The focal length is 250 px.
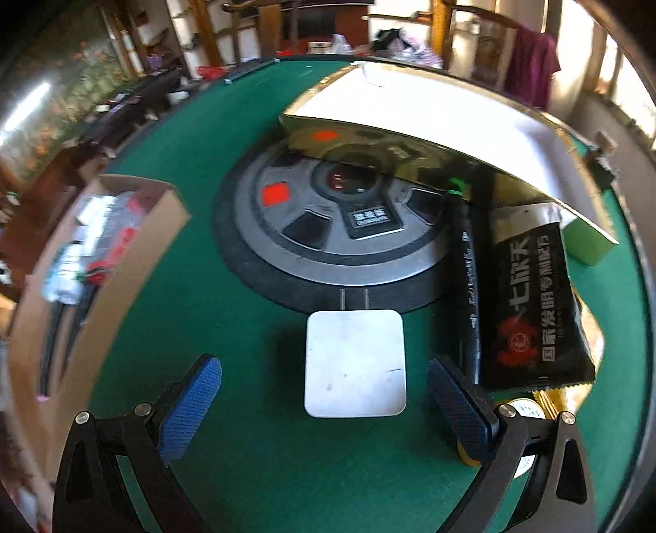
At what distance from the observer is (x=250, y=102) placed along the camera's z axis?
29.5cm

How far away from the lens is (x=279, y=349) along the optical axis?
5.35 inches

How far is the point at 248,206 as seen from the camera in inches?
7.32

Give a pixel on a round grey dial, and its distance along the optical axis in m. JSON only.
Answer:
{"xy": [328, 230], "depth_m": 0.167}

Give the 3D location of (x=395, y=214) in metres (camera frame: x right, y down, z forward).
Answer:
(0.050, -0.048, 0.168)

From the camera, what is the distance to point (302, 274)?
0.15 metres

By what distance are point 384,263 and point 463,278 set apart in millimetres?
51

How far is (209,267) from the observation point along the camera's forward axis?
165mm

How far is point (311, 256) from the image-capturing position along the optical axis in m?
0.16

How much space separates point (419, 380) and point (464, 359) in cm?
2.7

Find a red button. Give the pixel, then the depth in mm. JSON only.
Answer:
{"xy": [276, 194], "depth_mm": 188}

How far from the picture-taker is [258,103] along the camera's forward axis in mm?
289

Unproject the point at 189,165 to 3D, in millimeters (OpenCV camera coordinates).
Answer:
(-151, -131, 231)

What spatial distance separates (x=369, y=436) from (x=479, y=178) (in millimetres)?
180

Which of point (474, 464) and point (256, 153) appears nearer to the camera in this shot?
point (474, 464)

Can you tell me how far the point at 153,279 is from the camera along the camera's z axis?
0.17 m

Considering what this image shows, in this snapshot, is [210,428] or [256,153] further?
[256,153]

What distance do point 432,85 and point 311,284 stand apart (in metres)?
0.33

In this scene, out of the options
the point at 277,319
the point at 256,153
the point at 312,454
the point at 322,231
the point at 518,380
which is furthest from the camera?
the point at 256,153
